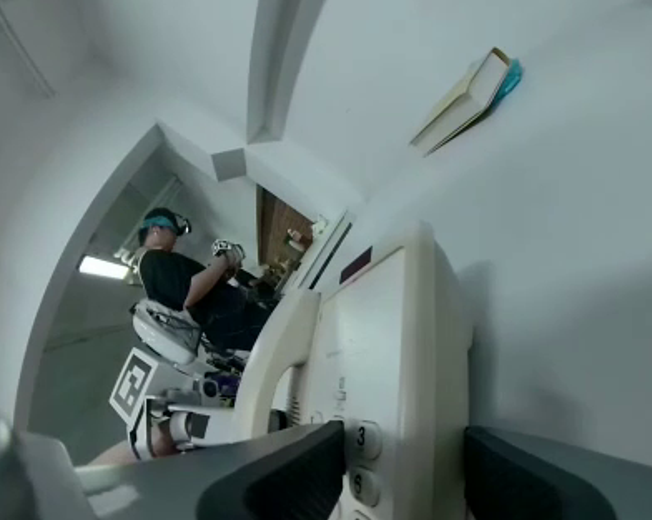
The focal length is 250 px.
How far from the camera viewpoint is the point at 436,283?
9.6cm

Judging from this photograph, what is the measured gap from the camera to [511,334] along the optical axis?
0.358 feet

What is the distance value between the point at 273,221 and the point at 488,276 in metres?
3.148

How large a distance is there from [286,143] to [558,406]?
6.034ft

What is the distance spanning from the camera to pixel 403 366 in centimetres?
8.0

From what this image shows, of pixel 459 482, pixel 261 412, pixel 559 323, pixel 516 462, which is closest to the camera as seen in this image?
pixel 516 462

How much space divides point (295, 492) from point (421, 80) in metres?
1.043

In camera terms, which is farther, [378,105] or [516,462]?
[378,105]

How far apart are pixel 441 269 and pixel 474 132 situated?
0.393 meters

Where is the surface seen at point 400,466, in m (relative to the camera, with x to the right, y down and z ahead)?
(0.020, 0.066, 0.062)

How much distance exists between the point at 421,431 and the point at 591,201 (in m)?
0.166

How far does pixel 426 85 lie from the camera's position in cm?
77.0

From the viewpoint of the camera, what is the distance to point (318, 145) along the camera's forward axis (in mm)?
1492

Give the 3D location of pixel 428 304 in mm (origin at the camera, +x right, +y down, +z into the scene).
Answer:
(39, 17, 90)

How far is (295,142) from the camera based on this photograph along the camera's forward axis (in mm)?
1604

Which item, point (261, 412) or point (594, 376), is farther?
point (261, 412)

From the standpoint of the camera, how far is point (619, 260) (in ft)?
0.225

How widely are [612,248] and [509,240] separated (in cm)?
8.0

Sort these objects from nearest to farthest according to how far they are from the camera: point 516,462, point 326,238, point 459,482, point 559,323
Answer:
point 516,462 < point 459,482 < point 559,323 < point 326,238

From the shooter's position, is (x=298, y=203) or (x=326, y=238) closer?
(x=326, y=238)

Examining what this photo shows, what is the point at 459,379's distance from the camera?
83 mm

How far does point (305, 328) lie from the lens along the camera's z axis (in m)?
0.152

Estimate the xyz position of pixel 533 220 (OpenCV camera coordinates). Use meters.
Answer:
(0.144, -0.035, 0.142)
